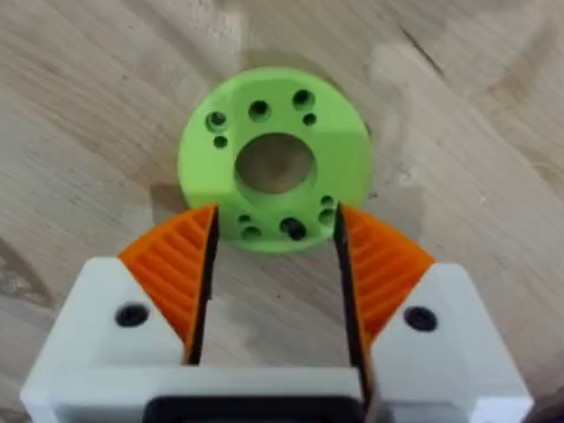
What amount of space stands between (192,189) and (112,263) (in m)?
0.051

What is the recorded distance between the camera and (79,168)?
8.13 inches

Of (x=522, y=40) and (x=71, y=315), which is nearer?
(x=71, y=315)

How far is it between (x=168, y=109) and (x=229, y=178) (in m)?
0.043

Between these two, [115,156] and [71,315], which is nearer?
[71,315]

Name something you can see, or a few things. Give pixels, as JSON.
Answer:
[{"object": "green ring", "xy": [274, 161]}]

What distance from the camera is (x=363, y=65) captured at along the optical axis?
0.194m

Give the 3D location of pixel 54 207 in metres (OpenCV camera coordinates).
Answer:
(-0.115, -0.002, 0.215)

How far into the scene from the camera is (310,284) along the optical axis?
0.246m

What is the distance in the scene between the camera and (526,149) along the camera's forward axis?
0.219m

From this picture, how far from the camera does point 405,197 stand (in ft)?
0.742

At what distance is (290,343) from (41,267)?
0.149 m

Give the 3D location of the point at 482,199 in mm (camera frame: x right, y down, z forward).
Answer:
(105, -7, 230)

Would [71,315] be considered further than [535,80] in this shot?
No

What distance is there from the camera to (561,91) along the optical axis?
20.7cm

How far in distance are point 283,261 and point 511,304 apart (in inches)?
5.61

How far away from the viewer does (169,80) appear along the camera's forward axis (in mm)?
191

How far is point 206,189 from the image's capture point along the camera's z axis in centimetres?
19.6
